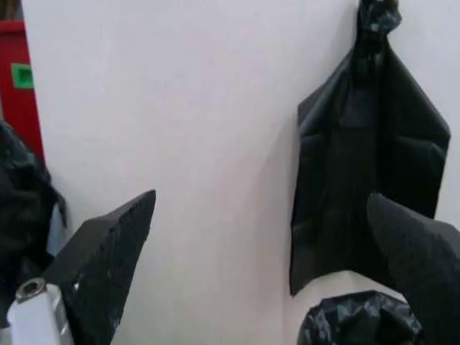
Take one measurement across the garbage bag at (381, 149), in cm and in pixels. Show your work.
True size ≈ 25.2 cm
Opposite edges: (300, 145), (446, 153)
Size in pixels = √((446 - 300)² + (153 - 145)²) = 146 px
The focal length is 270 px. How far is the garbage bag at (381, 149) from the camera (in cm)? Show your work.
Depth = focal length × true size / size in pixels = 270 × 25.2 / 146 = 46.6 cm
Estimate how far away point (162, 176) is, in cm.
51.9
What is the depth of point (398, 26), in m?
0.478
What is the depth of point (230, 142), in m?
0.511
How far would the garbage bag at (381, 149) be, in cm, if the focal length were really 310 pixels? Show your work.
Depth = focal length × true size / size in pixels = 310 × 25.2 / 146 = 53.5 cm
